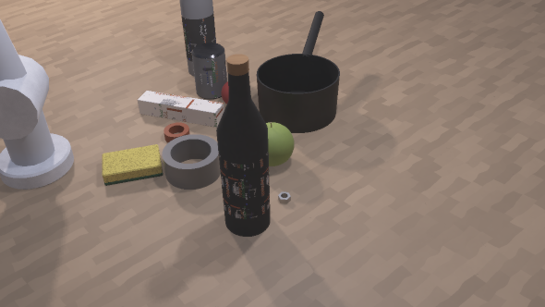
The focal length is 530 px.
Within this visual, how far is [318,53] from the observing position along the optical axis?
1.375 metres

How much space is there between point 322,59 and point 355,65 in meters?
0.191

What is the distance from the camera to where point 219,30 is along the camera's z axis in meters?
1.508

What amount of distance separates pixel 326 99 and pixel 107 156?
17.46 inches

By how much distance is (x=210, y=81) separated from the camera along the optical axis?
1175mm

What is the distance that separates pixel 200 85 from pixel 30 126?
406 millimetres

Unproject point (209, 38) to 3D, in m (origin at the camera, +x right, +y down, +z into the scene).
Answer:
(-0.149, -0.271, 1.240)

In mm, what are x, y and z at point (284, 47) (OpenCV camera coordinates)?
(30, -279, 1406)

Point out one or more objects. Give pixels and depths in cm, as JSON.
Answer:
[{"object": "can", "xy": [209, 69], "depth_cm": 115.7}, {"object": "box", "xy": [181, 108], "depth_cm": 111.7}, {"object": "bottle", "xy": [243, 155], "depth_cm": 76.5}, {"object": "sponge", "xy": [131, 165], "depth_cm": 97.8}]

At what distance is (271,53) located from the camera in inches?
54.45

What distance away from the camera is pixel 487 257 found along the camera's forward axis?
829mm

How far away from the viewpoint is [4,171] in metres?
0.953

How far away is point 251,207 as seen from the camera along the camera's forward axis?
0.828 metres

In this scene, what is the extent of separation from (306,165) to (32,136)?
0.509m

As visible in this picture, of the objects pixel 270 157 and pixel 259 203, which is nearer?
pixel 259 203

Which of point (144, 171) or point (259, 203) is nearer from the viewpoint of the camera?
point (259, 203)

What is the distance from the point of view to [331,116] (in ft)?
3.644
